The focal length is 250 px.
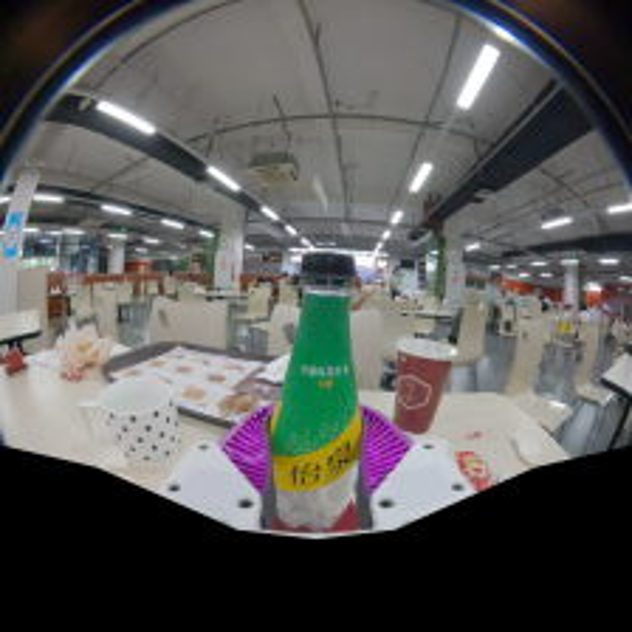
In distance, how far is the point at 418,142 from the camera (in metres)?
3.079

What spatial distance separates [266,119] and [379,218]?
4.869 metres

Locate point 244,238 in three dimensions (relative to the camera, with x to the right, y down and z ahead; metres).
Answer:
(-2.369, -2.457, 7.450)

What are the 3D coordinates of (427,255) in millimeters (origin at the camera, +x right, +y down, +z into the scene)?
(3406, -1839, 6966)

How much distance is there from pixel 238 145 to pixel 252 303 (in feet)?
10.430

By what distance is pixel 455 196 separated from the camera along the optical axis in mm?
4015

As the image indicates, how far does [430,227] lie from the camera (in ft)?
20.670

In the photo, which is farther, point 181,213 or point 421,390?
point 181,213

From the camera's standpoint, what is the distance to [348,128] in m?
3.101

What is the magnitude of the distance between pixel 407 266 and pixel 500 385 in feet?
17.145

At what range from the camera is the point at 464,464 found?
0.217m

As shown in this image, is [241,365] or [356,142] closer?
[241,365]

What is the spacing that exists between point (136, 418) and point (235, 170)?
5.640 m

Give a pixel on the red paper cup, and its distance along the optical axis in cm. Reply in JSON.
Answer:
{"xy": [424, 382], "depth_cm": 28.9}

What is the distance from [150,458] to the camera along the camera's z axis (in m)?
0.168

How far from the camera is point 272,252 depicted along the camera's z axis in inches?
301.38

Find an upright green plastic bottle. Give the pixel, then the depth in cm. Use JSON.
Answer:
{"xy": [320, 396], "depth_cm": 11.4}

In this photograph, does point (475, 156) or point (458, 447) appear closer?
point (458, 447)

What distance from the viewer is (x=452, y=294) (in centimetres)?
603.3
